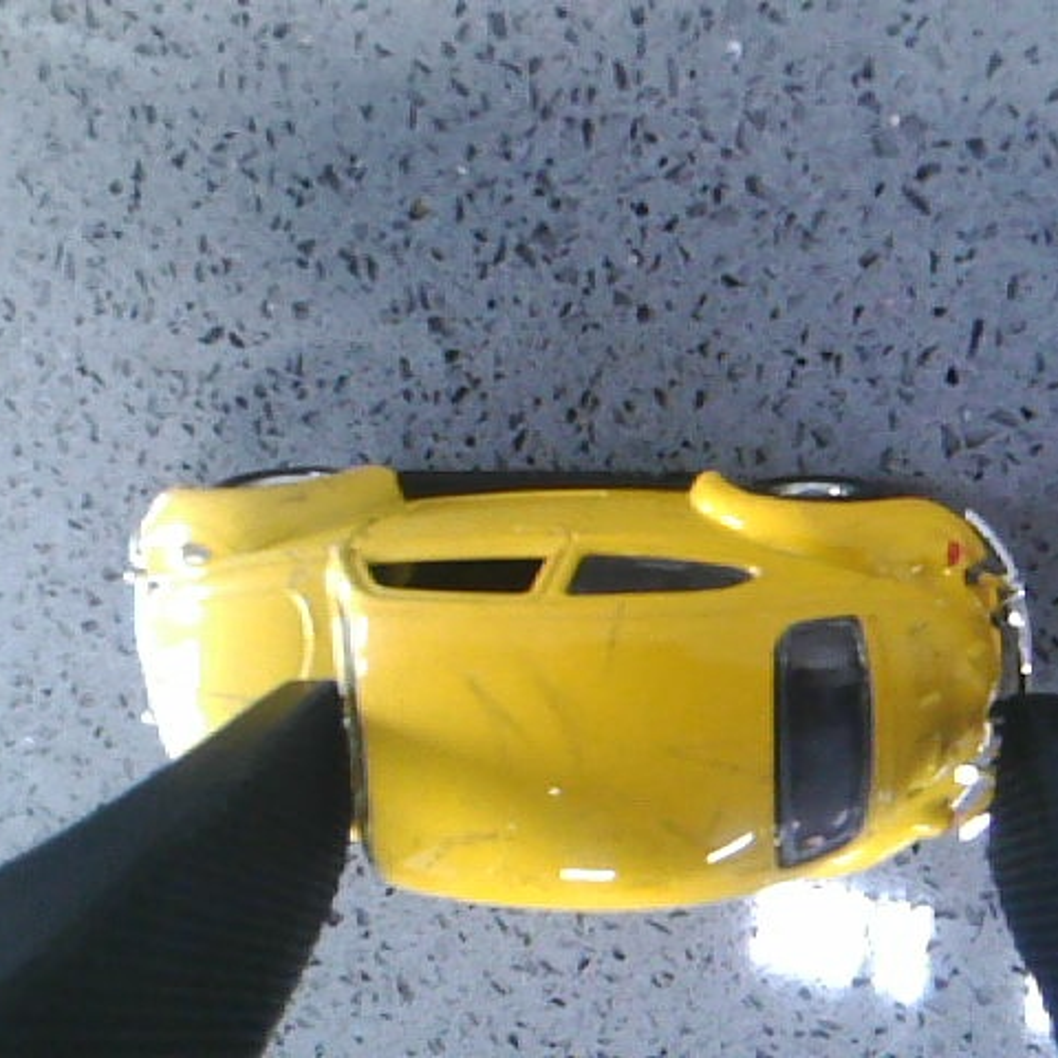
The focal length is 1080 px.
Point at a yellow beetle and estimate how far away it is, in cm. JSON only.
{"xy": [702, 688], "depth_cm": 10.1}
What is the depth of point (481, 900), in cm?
10.7
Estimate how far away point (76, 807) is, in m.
0.17
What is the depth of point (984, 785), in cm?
11.3
